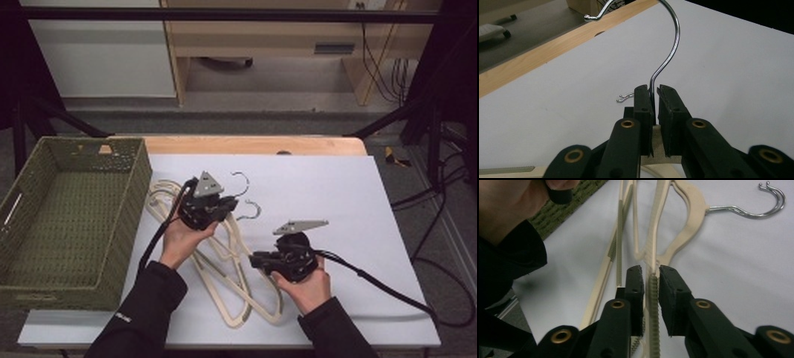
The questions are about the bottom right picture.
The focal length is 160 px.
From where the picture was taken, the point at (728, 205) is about 0.201 m away.
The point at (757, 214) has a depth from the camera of 0.185 m.
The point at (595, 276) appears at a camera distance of 0.222 m.
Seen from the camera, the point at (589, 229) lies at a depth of 0.278 m.
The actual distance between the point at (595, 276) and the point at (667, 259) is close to 0.099 m.
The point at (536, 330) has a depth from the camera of 0.213 m.
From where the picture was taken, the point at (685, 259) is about 0.189 m away.
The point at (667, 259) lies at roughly 0.193 m from the camera.
